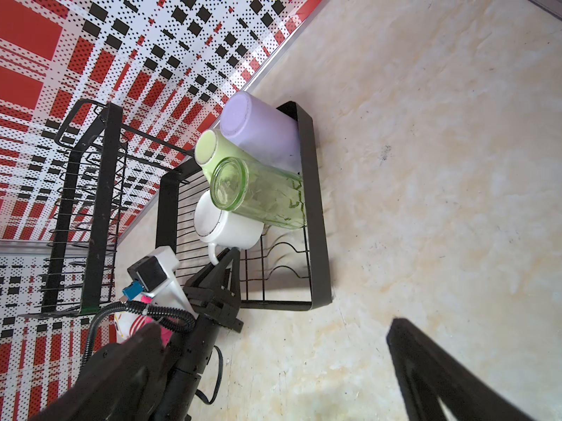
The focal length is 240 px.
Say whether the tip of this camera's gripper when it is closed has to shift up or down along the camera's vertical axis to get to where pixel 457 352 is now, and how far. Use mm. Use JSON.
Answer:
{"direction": "down", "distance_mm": 93}

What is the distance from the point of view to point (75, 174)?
435 mm

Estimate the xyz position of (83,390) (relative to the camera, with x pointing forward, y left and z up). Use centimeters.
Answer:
(6.0, 5.2, -4.4)

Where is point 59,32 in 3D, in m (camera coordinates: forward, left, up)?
(0.381, 0.374, 0.280)

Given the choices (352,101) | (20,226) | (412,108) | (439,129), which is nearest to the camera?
(439,129)

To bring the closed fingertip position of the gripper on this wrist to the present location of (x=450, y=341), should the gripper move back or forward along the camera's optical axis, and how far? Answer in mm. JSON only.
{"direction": "forward", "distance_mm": 170}

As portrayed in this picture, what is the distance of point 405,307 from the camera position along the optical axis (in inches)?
11.64

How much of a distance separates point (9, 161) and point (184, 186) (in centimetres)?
38.0

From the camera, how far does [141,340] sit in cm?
8.5

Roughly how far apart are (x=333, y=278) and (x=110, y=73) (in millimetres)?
560

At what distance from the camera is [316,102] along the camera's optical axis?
0.422 m

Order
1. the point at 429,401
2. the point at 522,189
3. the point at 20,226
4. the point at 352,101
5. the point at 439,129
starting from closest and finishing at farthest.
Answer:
1. the point at 429,401
2. the point at 522,189
3. the point at 439,129
4. the point at 352,101
5. the point at 20,226

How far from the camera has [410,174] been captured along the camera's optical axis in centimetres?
31.7

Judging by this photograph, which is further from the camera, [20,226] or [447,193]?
[20,226]

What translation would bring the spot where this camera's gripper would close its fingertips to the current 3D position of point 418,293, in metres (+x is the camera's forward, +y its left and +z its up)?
(0.194, -0.166, -0.043)

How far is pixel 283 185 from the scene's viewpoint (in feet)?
1.063

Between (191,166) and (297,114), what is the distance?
1.020 ft

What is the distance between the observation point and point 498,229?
10.12 inches

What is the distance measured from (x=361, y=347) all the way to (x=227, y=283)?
0.671 feet

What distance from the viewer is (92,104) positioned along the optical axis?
492 mm

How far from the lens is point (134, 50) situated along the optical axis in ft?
1.467

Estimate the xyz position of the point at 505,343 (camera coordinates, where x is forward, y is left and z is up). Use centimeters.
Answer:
(24.2, -22.1, -12.3)

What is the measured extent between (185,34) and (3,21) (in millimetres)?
268

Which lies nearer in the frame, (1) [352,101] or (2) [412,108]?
(2) [412,108]

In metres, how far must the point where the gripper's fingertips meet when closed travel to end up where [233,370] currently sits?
0.418

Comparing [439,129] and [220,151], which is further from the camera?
[220,151]

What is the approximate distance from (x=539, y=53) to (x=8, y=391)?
117.4 centimetres
